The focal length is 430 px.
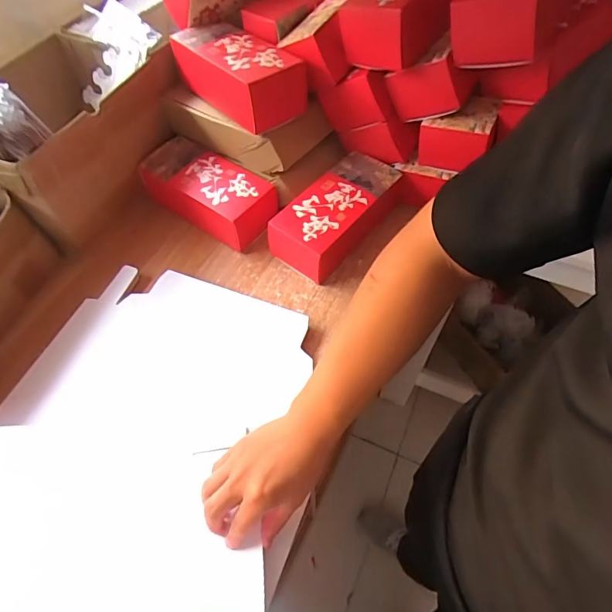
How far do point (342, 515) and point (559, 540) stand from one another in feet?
3.313

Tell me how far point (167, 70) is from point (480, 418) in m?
0.605

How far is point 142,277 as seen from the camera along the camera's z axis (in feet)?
1.965

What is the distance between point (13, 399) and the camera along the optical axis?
47.1 cm

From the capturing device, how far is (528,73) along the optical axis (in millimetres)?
468

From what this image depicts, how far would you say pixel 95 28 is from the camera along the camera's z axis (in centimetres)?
58.6

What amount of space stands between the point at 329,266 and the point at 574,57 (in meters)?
0.401

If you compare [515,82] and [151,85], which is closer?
[515,82]

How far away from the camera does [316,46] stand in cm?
52.2

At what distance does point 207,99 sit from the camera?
1.964 feet

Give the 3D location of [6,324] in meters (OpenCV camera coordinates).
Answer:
(-0.381, 0.024, 0.545)

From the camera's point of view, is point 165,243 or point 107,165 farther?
point 165,243

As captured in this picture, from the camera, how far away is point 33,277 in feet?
1.838

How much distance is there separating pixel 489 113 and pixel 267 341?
40.9 centimetres

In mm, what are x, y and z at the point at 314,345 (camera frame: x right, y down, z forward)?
(10, 51, 550)

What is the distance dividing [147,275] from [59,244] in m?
0.129

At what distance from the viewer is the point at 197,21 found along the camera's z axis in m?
0.596

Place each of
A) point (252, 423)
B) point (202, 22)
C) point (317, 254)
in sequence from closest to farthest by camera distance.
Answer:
point (252, 423), point (317, 254), point (202, 22)

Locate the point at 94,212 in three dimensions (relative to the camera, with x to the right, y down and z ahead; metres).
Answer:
(-0.282, -0.124, 0.572)

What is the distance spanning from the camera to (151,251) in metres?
0.624

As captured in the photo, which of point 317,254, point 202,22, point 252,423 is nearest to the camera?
point 252,423

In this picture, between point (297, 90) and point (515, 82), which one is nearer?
point (515, 82)

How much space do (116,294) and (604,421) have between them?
53.9 cm
